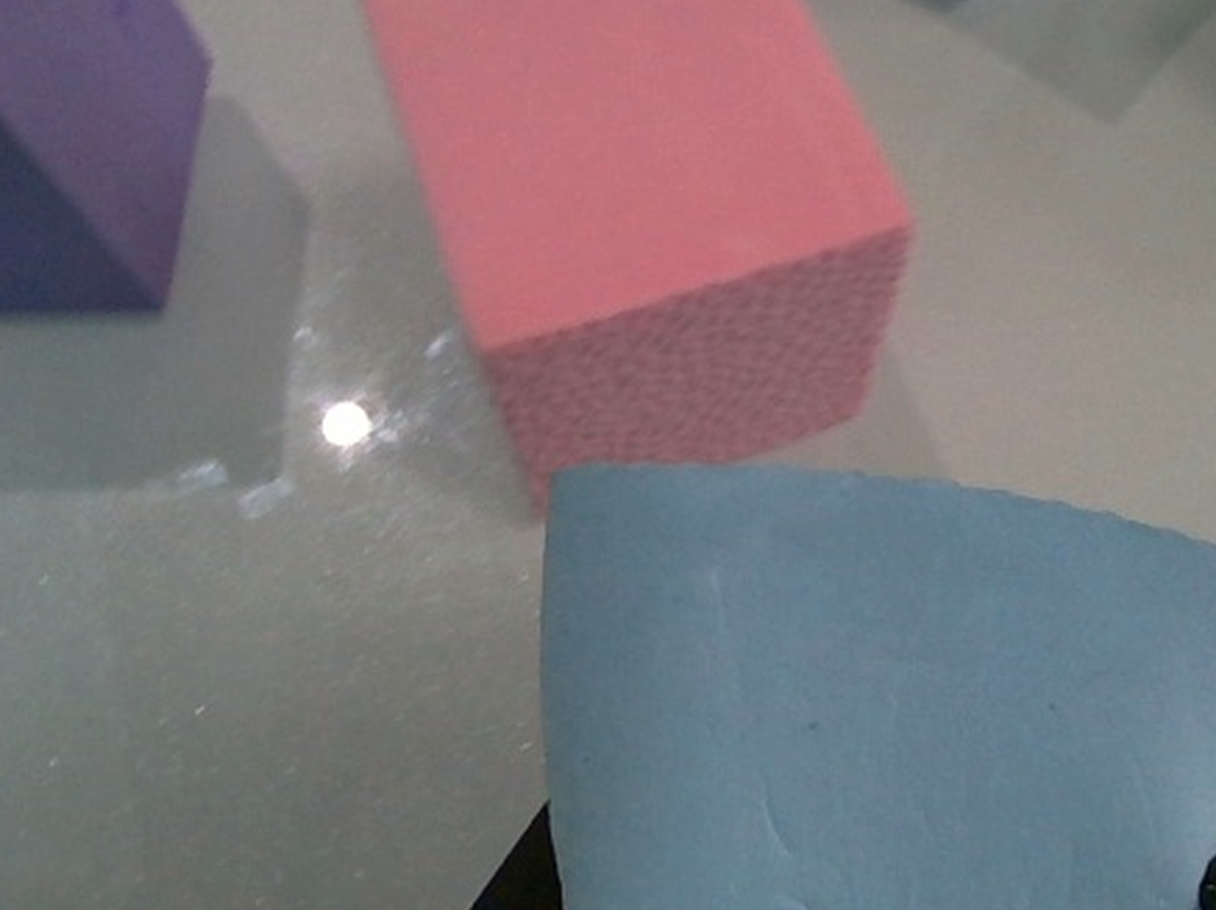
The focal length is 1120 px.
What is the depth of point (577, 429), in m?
0.16
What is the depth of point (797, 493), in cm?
8.0
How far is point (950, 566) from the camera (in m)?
0.08
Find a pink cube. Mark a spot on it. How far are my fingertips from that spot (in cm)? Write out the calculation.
Where the fingertips would meet: pixel (825, 726), depth ~ 10.2 cm
Pink cube: pixel (669, 212), depth ~ 14.2 cm
Ahead = object depth - fingertip depth = 14.2 - 10.2 = 4.0 cm
Right of the fingertips ~ -1.6 cm
Down from the fingertips ~ -5.7 cm
Total distance = sqrt(ahead**2 + right**2 + down**2) = sqrt(4.0**2 + (-1.6)**2 + (-5.7)**2) = 7.1 cm
